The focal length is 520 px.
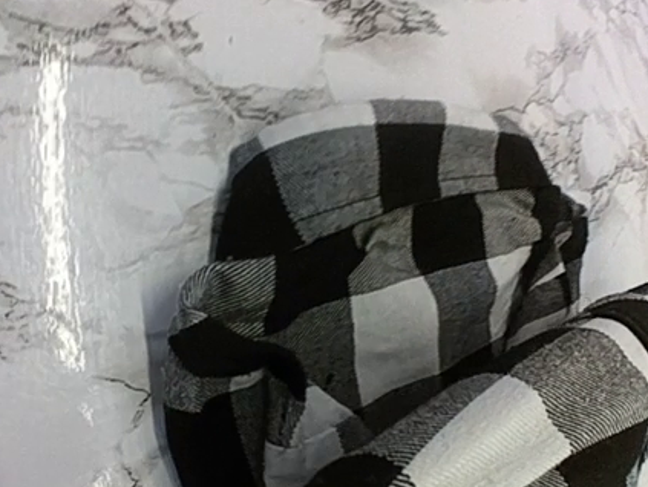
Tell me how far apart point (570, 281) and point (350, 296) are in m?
0.136

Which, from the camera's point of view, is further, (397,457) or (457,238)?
(457,238)

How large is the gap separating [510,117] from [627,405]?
0.170 meters

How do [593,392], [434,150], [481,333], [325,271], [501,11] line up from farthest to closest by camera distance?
[501,11] > [481,333] > [434,150] > [325,271] > [593,392]

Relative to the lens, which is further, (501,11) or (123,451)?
(501,11)

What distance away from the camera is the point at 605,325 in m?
0.135

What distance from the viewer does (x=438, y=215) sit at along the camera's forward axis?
0.614 feet

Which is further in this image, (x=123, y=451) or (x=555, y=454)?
(x=123, y=451)

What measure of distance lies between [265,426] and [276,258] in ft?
0.156

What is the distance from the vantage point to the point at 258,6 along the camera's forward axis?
161 mm

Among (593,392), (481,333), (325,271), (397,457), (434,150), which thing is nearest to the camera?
(397,457)

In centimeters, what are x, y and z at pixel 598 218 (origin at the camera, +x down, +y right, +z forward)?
(-1.9, 18.4, 31.4)

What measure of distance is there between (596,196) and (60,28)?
321 millimetres

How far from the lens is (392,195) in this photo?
0.170m

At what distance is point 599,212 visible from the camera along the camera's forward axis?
1.036ft

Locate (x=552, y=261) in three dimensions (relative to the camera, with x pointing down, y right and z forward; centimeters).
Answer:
(0.8, 10.9, 23.1)

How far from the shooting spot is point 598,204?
12.37 inches

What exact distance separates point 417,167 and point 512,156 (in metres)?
0.065

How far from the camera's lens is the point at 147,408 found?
135mm

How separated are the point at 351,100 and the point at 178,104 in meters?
0.067

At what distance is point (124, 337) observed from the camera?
0.133m

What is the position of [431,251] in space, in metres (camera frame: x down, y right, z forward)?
(0.003, 0.039, 0.186)

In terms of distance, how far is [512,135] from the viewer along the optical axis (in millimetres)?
214
